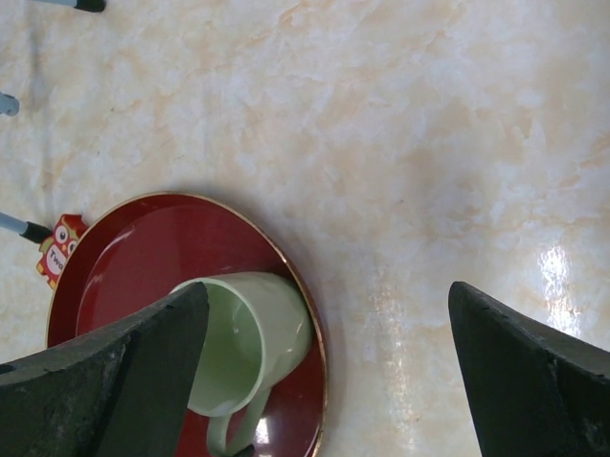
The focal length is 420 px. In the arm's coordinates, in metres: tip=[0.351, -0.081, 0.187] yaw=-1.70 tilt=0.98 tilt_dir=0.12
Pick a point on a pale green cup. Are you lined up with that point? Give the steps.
Pale green cup: at (261, 328)
Where the gripper would land if it went straight down: (413, 274)
Offset right in the picture ≈ -0.081 m
Offset up in the picture ≈ -0.032 m
Picture right, in the arm's axes = (cos(yaw), sin(yaw)) = (cos(-1.70), sin(-1.70)) = (-0.129, -0.992)
Picture up, in the arm's axes = (-sin(yaw), cos(yaw)) = (0.992, -0.129)
Move = offset right × picture right + offset up × picture up = -0.081 × (-0.129, -0.992) + (-0.032) × (0.992, -0.129) = (-0.021, 0.084) m
Goal = tip + move = (0.351, -0.081) + (-0.021, 0.084) = (0.330, 0.003) m
Length of the move = √((-0.021)² + 0.084²) = 0.087 m
Lined up (within 0.02 m)? 0.087 ≥ 0.02, so no
